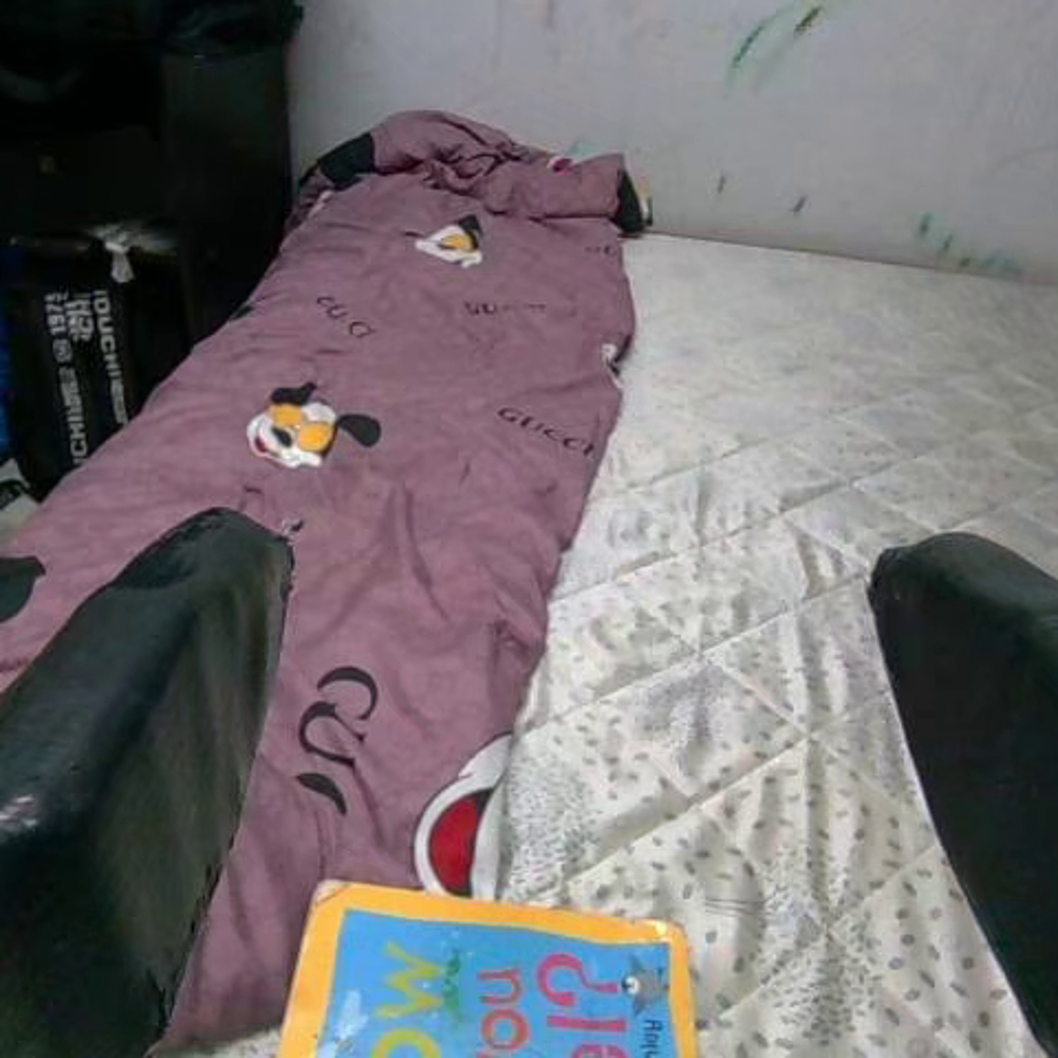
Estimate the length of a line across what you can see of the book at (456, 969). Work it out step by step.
Actual size ≈ 18.1 cm
Endpoints: (298, 969), (688, 969)
Size in pixels = 688 − 298 = 390 px
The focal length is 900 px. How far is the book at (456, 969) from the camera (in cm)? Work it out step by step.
Depth = focal length × actual size / size in pixels = 900 × 18.1 / 390 = 41.8 cm
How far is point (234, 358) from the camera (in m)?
0.886
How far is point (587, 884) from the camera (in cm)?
46.9
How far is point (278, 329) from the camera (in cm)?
93.0
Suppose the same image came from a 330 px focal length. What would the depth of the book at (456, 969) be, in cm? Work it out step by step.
Depth = focal length × actual size / size in pixels = 330 × 18.1 / 390 = 15.3 cm
